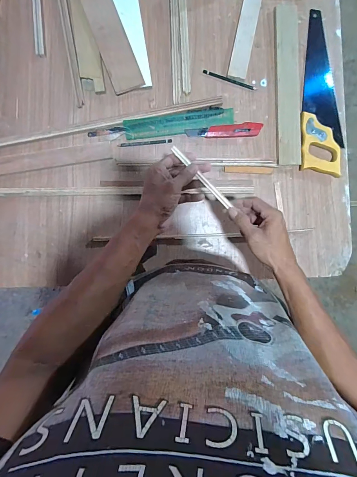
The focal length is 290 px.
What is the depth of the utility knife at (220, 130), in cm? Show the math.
Edge pixels: (185, 133), (262, 128)
Real size parallel to the image plane ≈ 17.9 cm
Size in the image = √((262 − 185)² + (133 − 128)²) = 77 px
Distance from the camera = focal length × real size ÷ size in the image = 290 × 17.9 ÷ 77 = 67.4 cm
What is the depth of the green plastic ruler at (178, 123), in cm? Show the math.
Edge pixels: (124, 131), (234, 115)
Real size parallel to the image plane ≈ 25.9 cm
Size in the image = √((234 − 124)² + (131 − 115)²) = 111 px
Distance from the camera = focal length × real size ÷ size in the image = 290 × 25.9 ÷ 111 = 67.7 cm
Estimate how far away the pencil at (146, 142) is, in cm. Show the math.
Edge pixels: (120, 144), (172, 140)
Real size parallel to the image plane ≈ 12.0 cm
Size in the image = √((172 − 120)² + (144 − 140)²) = 52 px
Distance from the camera = focal length × real size ÷ size in the image = 290 × 12.0 ÷ 52 = 66.9 cm
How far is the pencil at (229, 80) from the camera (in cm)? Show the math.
Edge pixels: (202, 70), (257, 89)
Real size parallel to the image plane ≈ 14.0 cm
Size in the image = √((257 − 202)² + (89 − 70)²) = 58 px
Distance from the camera = focal length × real size ÷ size in the image = 290 × 14.0 ÷ 58 = 70.0 cm
